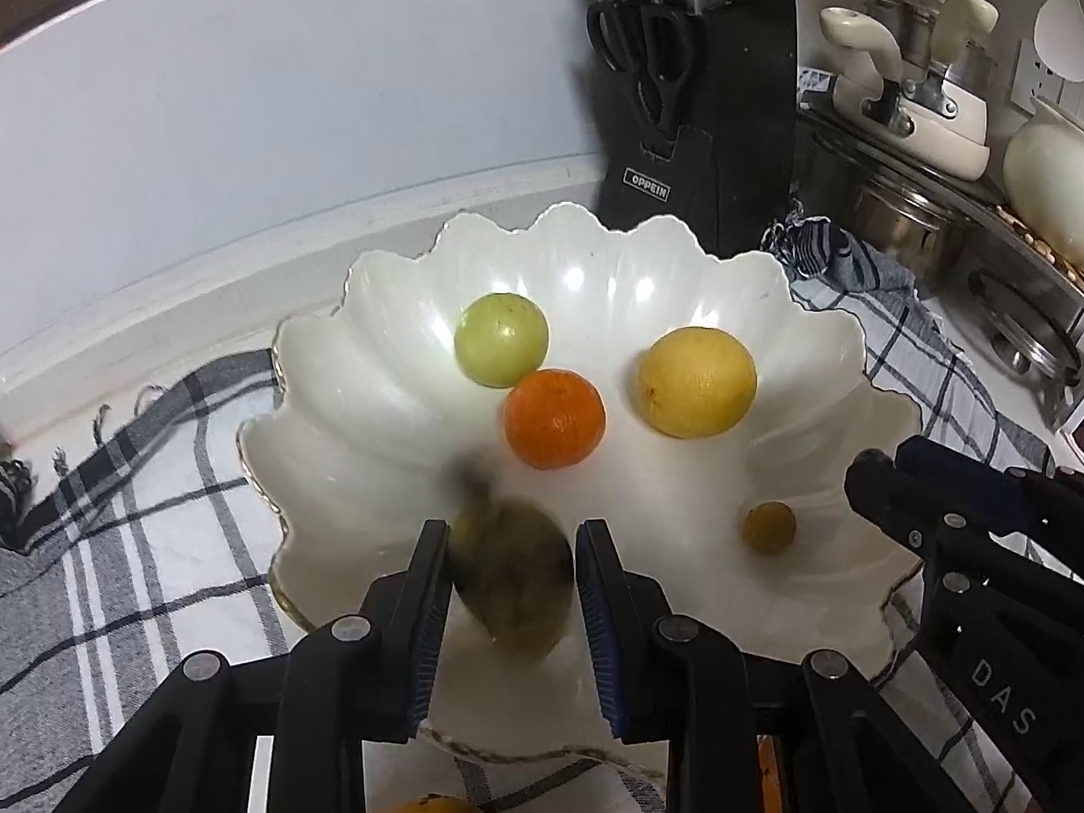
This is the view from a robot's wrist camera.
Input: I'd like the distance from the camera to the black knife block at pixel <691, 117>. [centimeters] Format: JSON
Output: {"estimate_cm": 27.1}
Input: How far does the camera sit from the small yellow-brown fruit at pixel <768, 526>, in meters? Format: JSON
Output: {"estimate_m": 0.195}
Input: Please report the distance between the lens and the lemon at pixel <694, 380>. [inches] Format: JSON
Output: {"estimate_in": 8.4}
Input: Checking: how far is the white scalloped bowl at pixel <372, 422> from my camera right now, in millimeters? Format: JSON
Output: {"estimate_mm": 232}
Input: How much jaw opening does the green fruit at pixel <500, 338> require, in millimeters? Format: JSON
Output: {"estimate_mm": 48}
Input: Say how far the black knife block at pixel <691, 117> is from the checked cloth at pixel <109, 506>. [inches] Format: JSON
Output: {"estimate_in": 16.5}
